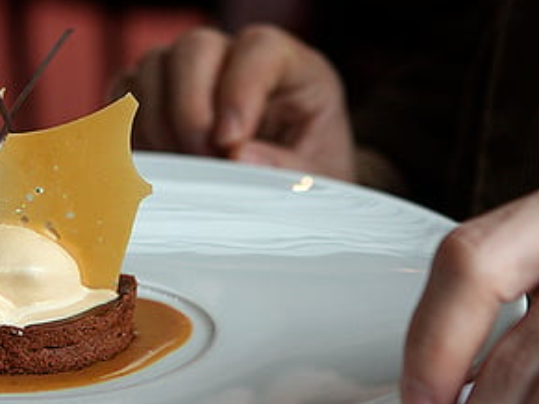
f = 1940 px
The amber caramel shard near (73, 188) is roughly 5.7 cm across.
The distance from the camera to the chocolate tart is 61.6 cm.
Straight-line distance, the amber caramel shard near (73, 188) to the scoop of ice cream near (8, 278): 3.7 cm.
